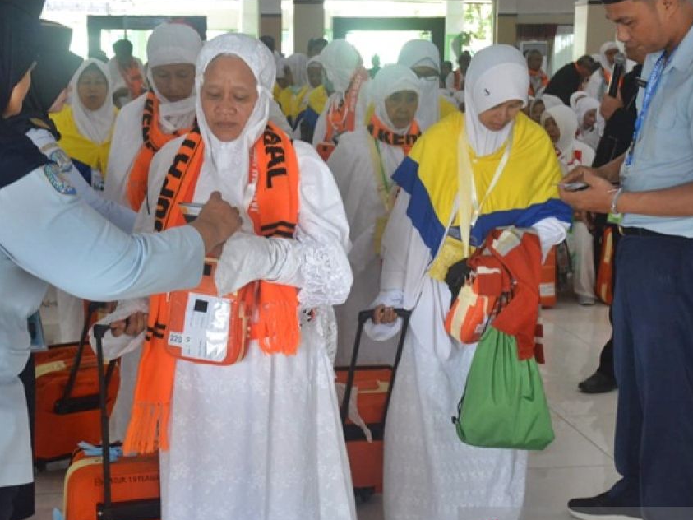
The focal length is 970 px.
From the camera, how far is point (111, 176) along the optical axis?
397cm

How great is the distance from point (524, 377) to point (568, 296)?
4.34 m

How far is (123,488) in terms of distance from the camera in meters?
2.65

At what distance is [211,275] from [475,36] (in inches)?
618

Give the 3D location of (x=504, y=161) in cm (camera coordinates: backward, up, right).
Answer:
(-304, 31, 49)

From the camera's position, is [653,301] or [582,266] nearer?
[653,301]

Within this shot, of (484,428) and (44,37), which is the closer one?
(44,37)

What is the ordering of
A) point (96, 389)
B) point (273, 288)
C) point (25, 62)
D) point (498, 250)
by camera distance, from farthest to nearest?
1. point (96, 389)
2. point (498, 250)
3. point (273, 288)
4. point (25, 62)

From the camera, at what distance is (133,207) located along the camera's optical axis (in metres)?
3.34

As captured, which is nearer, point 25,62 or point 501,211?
point 25,62

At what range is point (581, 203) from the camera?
9.08 feet

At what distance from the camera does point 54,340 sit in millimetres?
5693

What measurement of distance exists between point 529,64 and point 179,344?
11.2 m

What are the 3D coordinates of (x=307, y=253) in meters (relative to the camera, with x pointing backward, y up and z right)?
(-2.44, 0.02, -0.10)

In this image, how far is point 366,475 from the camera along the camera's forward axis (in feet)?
11.5

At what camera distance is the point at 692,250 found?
2.76 metres

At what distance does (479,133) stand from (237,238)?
1094 millimetres

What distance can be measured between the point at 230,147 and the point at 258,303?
0.41m

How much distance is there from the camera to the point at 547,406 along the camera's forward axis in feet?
9.80

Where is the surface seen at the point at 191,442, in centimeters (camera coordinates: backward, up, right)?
(-248, -47, -40)

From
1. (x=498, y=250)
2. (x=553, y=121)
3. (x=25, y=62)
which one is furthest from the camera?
(x=553, y=121)

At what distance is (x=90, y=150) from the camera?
5.20m

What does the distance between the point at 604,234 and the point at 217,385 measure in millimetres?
4630
